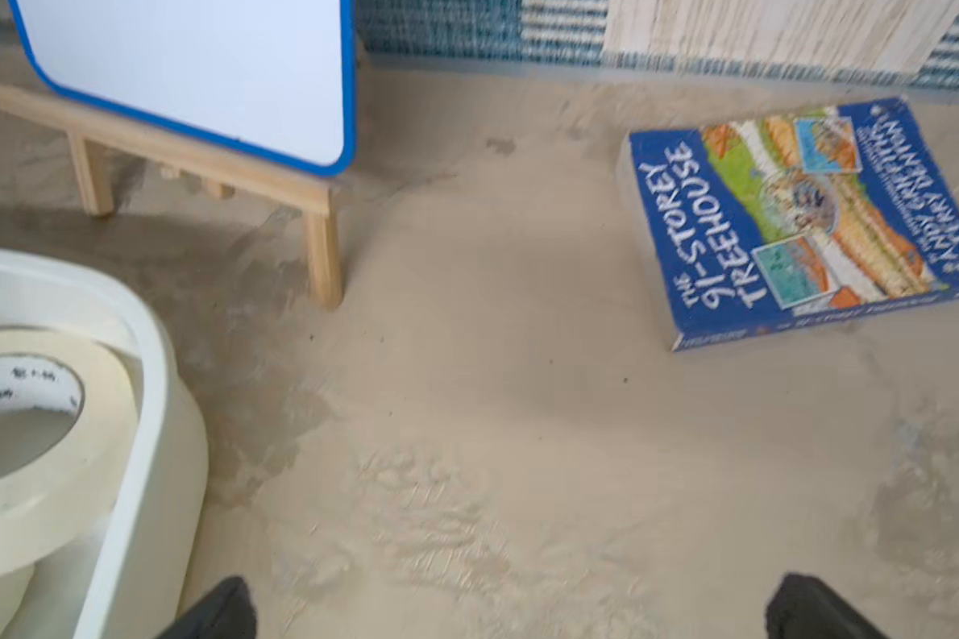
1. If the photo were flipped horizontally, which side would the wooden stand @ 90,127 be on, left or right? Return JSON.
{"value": "right"}
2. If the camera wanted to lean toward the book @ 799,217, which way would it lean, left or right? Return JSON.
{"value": "right"}
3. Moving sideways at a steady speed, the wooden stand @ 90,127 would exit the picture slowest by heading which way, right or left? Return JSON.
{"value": "right"}
